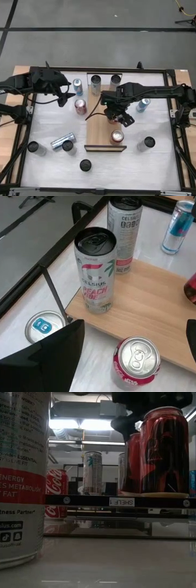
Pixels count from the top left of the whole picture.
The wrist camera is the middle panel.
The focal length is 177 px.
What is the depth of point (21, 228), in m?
1.765
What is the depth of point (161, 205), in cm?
63.1
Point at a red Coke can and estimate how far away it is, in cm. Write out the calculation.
Location: (136, 362)
Edge pixels: (113, 361), (160, 361)
Apparent span = 160 - 113 = 47 px
Physical span ~ 6.1 cm
Depth = focal length * physical span / apparent span = 177 * 6.1 / 47 = 23.0 cm
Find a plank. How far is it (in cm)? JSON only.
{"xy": [174, 305], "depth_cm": 36.5}
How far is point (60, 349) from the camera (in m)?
0.073
